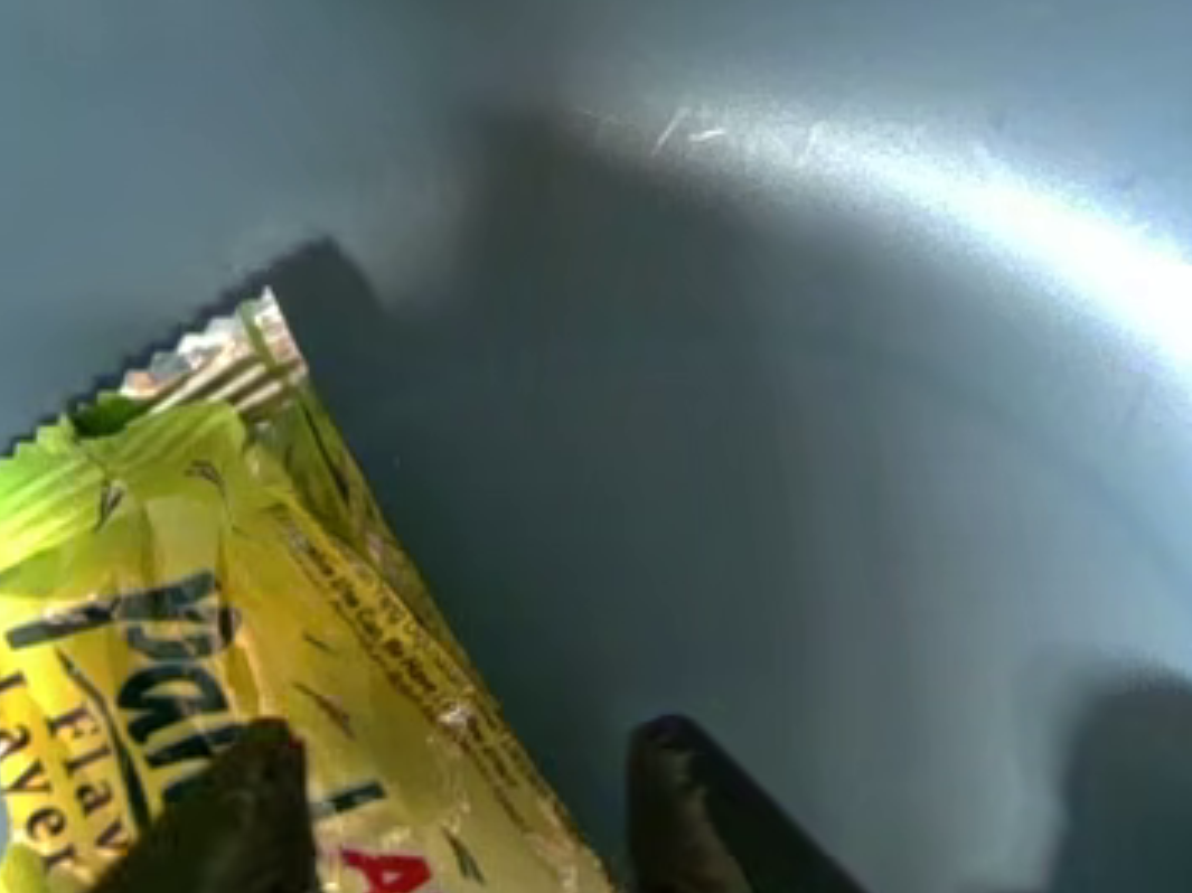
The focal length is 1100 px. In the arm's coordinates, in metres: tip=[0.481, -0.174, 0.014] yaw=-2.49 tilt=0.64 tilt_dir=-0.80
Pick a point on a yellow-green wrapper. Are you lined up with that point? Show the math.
Yellow-green wrapper: at (270, 659)
Where the gripper would land if lowered vertically: (448, 774)
Gap right in the image ≈ -0.014 m
Gap up in the image ≈ 0.011 m
Image right, in the arm's axes = (cos(yaw), sin(yaw)) = (cos(-2.49), sin(-2.49)) = (-0.795, -0.606)
Image up, in the arm's axes = (-sin(yaw), cos(yaw)) = (0.606, -0.795)
Move = gap right · image right + gap up · image up = -0.014 · (-0.795, -0.606) + 0.011 · (0.606, -0.795) = (0.018, 0.000) m
New position = tip + move = (0.481, -0.174) + (0.018, 0.000) = (0.499, -0.174) m
Distance to move = √(0.018² + 0.000²) = 0.018 m
Lined up (within 0.02 m)? 0.018 < 0.02, so yes
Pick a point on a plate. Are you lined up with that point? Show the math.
Plate: at (891, 287)
Where the gripper would land if lowered vertically: (448, 774)
Gap right in the image ≈ 0.042 m
Gap up in the image ≈ 0.045 m
Image right, in the arm's axes = (cos(yaw), sin(yaw)) = (cos(-2.49), sin(-2.49)) = (-0.795, -0.606)
Image up, in the arm's axes = (-sin(yaw), cos(yaw)) = (0.606, -0.795)
Move = gap right · image right + gap up · image up = 0.042 · (-0.795, -0.606) + 0.045 · (0.606, -0.795) = (-0.006, -0.061) m
New position = tip + move = (0.481, -0.174) + (-0.006, -0.061) = (0.475, -0.235) m
Distance to move = √((-0.006)² + (-0.061)²) = 0.061 m
Lined up (within 0.02 m)? 0.061 ≥ 0.02, so no
